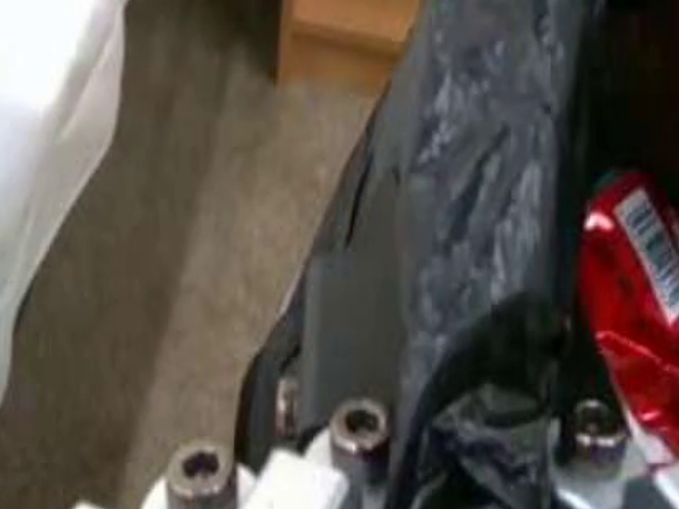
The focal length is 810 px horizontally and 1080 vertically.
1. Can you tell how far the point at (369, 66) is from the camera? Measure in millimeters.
~835 mm
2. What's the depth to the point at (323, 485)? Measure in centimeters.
~8.8 cm
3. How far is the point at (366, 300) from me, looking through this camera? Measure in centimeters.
~11.2 cm
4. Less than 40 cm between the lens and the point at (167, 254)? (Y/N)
N
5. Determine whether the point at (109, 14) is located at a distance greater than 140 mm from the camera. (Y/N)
Y
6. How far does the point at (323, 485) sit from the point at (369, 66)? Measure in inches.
~30.2 in
